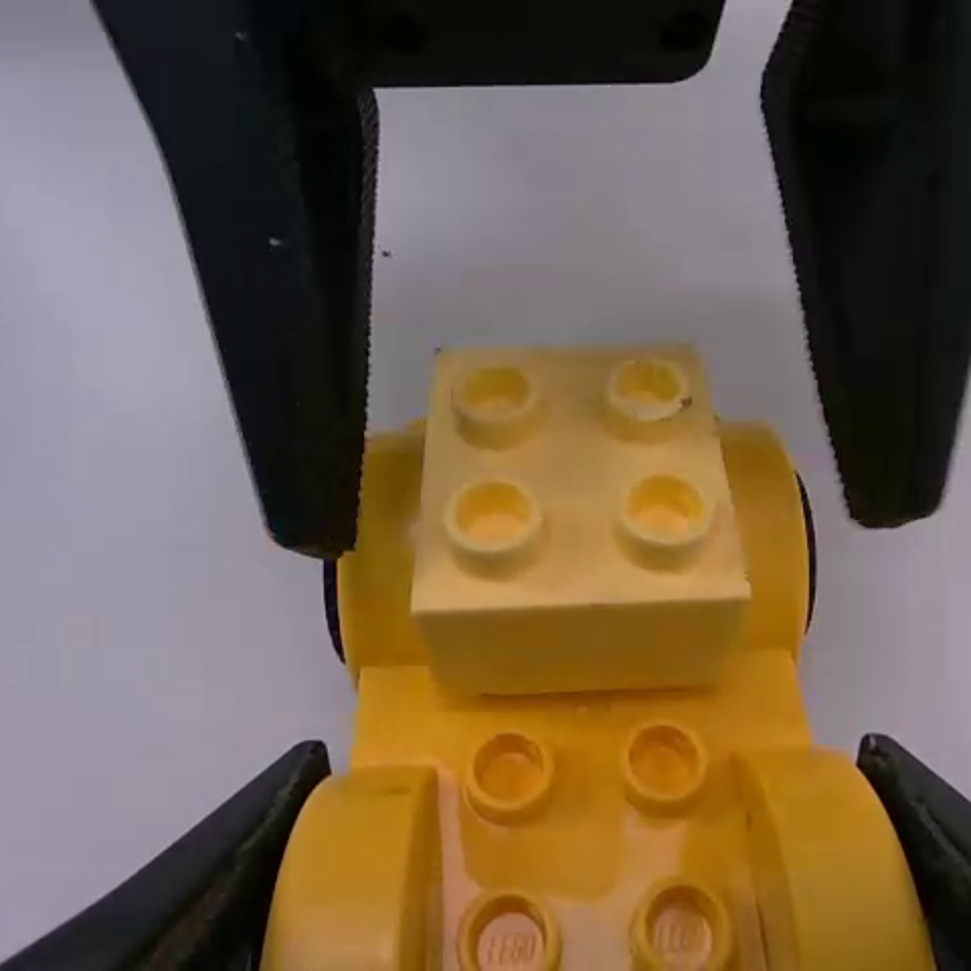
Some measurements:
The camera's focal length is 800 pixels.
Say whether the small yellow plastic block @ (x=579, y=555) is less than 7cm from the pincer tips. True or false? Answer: True
